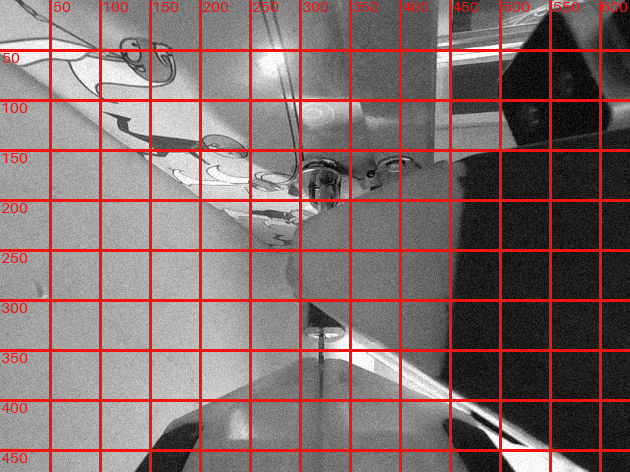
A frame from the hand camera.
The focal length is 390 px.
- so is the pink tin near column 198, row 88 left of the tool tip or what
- Yes
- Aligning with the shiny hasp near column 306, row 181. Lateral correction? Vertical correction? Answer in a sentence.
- Move 0.004 m to the left and 0.038 m up.
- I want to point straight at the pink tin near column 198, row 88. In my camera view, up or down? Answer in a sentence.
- The answer is up.
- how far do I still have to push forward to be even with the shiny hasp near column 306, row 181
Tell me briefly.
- 0.038 m ahead.
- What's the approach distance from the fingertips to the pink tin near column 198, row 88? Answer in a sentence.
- The pink tin near column 198, row 88 is 0.013 m ahead.
